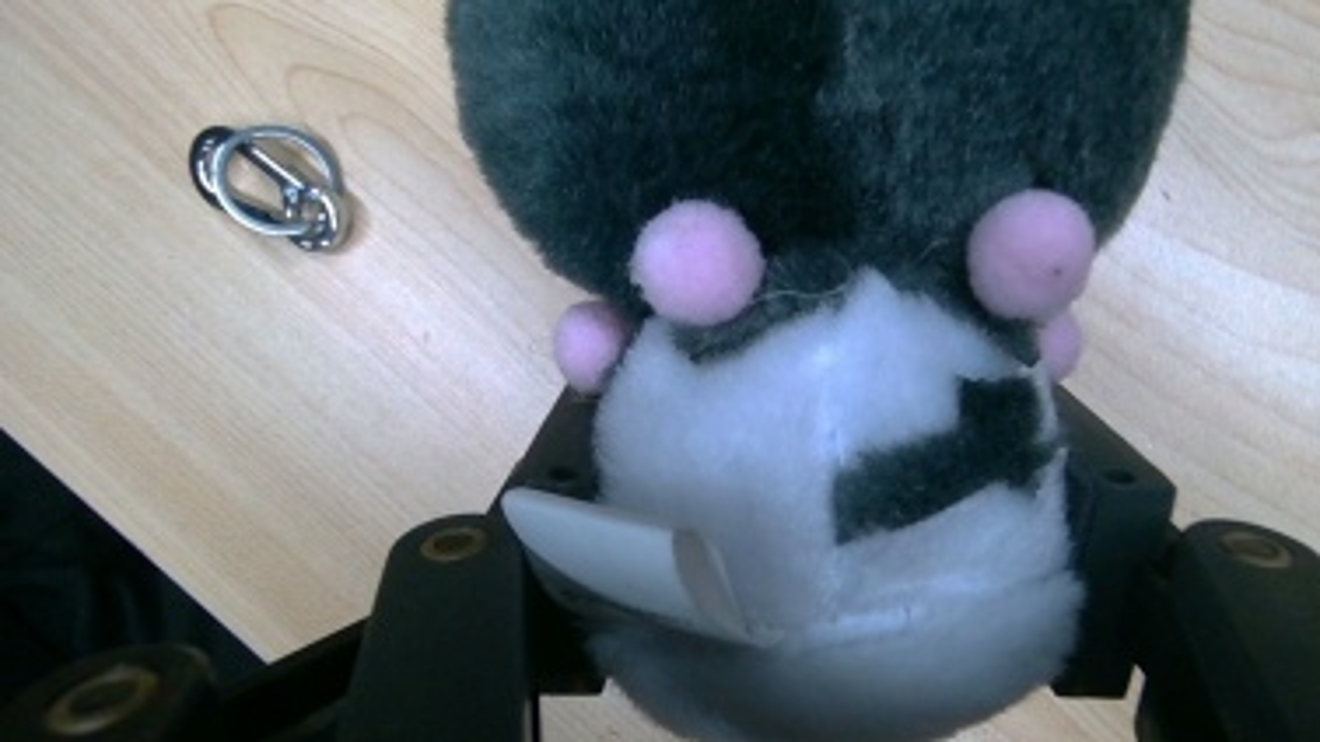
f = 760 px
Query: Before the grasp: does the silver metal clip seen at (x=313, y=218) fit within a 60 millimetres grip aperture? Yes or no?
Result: Yes.
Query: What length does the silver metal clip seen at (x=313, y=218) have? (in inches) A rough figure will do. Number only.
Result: 2
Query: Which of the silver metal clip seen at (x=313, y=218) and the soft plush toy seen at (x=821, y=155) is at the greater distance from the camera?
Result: silver metal clip
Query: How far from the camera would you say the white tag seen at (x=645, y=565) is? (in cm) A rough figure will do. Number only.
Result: 7
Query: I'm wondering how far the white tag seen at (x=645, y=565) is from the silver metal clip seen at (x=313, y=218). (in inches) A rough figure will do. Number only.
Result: 7
